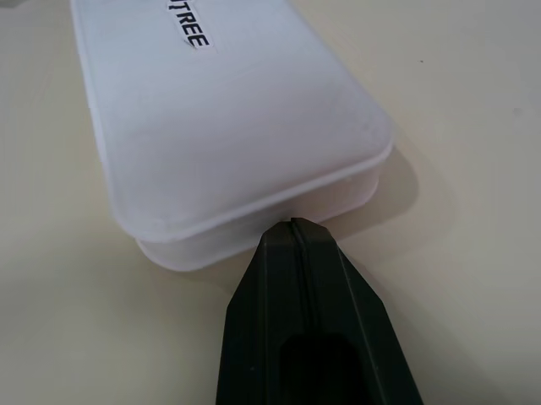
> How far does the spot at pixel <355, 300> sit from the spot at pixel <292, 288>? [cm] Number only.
1.2
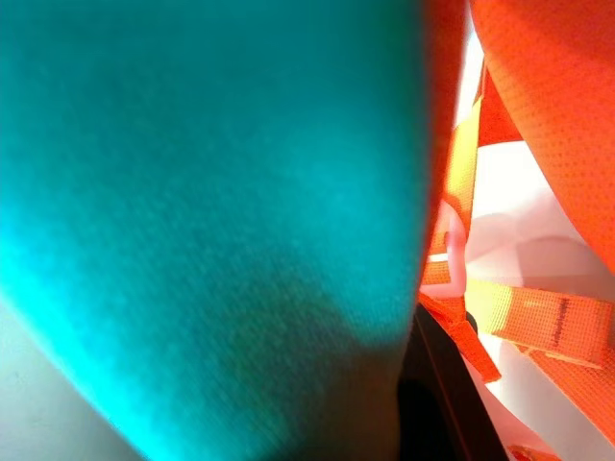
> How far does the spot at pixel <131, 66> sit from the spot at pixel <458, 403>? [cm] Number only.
7.1
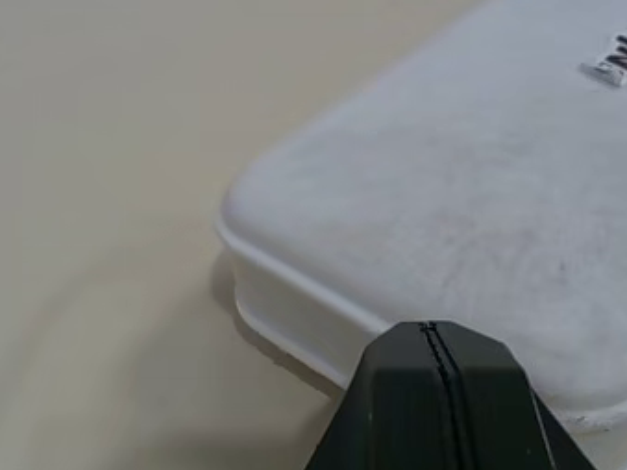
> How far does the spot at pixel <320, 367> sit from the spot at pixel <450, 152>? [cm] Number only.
4.3
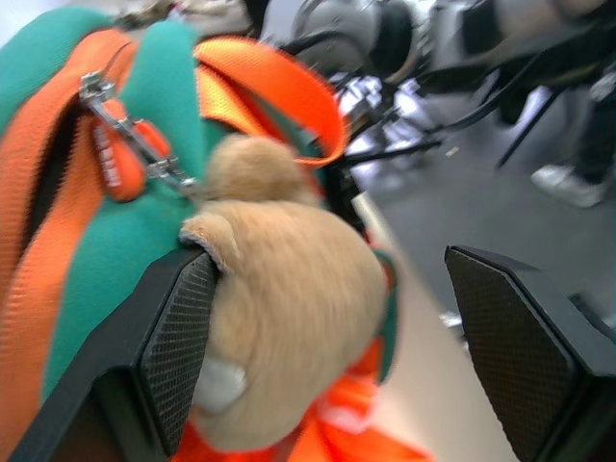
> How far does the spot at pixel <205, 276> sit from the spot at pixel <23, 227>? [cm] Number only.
4.5
